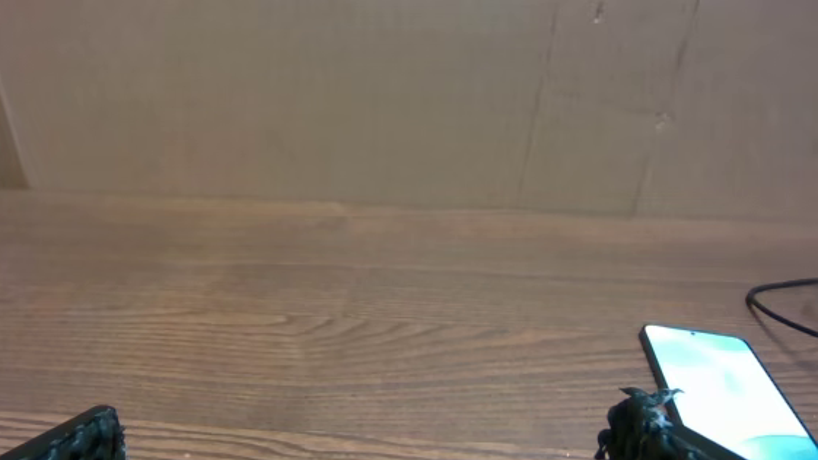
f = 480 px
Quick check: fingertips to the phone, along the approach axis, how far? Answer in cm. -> roughly 16.9 cm
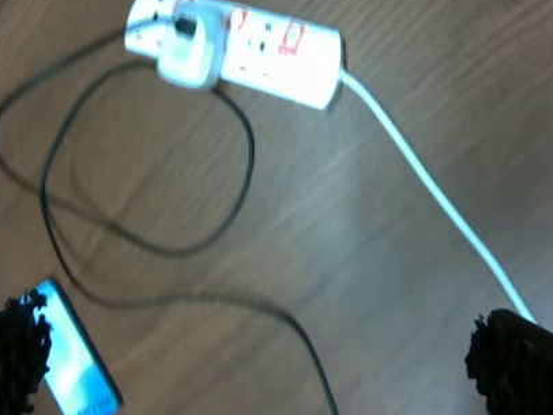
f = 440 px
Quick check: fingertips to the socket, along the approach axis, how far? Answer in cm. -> roughly 31.2 cm
